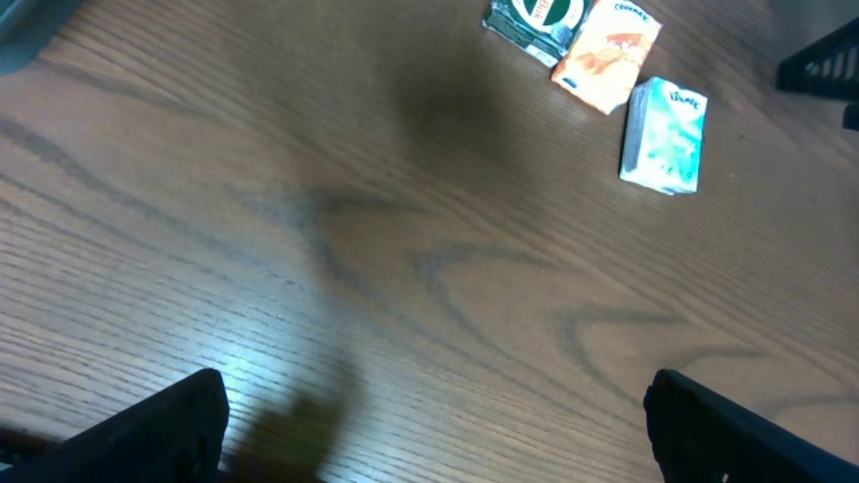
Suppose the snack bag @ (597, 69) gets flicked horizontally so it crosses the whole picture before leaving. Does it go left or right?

Left.

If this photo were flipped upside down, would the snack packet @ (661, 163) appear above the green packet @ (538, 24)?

Yes.

